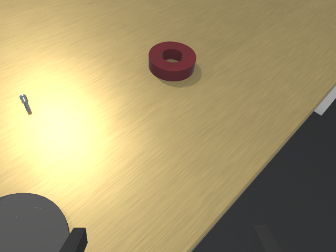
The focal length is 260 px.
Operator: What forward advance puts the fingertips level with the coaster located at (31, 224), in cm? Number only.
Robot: 9.0
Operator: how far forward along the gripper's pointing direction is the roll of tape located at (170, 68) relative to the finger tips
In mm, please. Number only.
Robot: 258
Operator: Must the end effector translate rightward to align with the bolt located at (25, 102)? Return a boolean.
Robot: false
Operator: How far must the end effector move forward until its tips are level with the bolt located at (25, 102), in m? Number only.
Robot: 0.207
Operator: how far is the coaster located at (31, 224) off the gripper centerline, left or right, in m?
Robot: 0.125 left
